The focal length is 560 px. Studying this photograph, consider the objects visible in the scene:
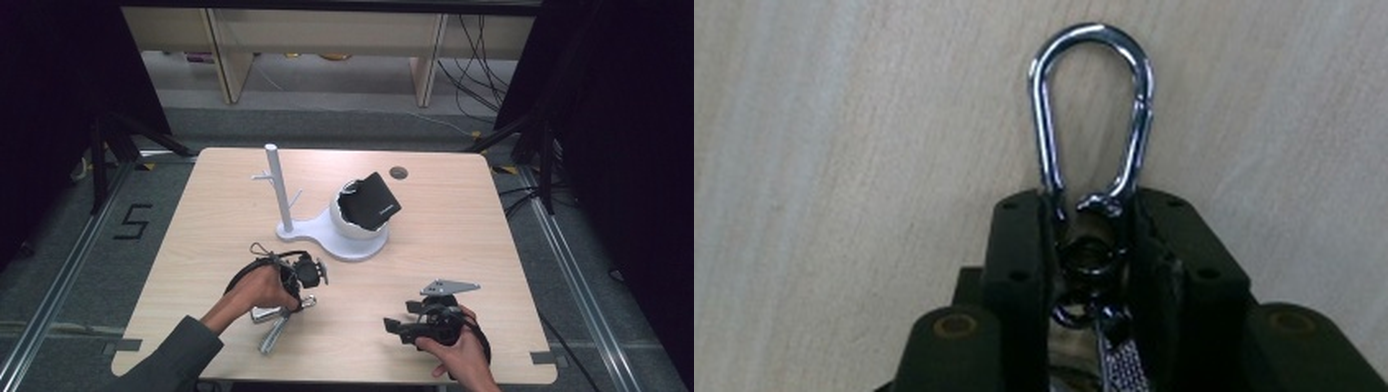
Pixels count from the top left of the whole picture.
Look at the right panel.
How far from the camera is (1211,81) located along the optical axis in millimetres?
103

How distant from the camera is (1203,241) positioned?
77 mm

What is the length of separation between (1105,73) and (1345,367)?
0.206ft

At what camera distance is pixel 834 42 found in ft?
0.337

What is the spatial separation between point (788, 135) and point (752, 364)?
5.2cm

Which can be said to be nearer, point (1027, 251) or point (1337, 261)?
point (1027, 251)

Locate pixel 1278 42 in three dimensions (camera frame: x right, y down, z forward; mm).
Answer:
(43, -28, 101)

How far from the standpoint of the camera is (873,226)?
0.111m

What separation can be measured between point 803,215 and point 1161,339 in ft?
0.243

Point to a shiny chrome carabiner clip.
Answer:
(1092, 112)

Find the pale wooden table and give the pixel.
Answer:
(731, 81)

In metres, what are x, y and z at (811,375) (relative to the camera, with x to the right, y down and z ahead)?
(-0.049, 0.039, 0.121)

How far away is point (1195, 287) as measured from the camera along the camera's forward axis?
69mm

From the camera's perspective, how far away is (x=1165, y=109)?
4.10 inches

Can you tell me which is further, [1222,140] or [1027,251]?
[1222,140]

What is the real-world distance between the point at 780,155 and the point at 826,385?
0.166ft

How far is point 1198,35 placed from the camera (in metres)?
0.101

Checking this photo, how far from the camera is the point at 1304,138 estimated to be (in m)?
0.105
